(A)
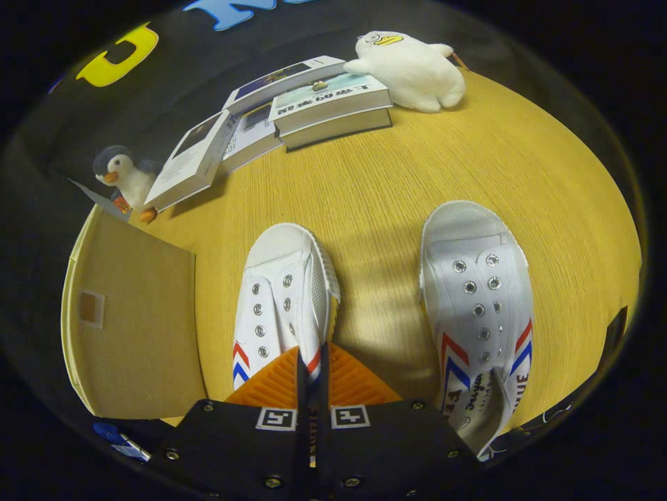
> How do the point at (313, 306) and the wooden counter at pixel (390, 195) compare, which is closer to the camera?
The point at (313, 306).
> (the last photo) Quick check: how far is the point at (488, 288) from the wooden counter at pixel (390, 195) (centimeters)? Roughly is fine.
15 centimeters.
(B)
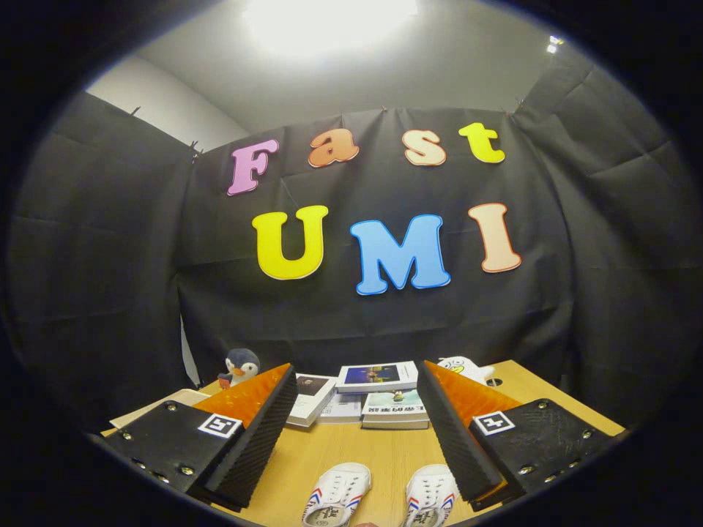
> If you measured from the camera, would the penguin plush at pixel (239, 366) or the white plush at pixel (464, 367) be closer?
The white plush.
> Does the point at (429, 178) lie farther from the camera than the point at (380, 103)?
No.
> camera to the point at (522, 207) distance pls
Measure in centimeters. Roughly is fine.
80 centimeters.
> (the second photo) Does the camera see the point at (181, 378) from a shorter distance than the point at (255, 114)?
Yes.
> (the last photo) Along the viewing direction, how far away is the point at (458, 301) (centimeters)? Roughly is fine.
83 centimeters.
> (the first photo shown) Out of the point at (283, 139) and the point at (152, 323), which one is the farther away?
The point at (283, 139).
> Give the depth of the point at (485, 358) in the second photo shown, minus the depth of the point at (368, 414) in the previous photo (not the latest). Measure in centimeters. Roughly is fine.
69 centimeters.
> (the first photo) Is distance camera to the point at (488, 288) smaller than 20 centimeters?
Yes.
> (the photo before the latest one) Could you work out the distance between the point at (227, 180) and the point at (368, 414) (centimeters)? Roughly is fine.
40 centimeters.
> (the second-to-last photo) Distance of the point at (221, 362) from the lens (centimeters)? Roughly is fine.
22 centimeters.
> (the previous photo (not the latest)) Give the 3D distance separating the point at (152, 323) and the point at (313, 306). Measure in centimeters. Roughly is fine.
19 centimeters.
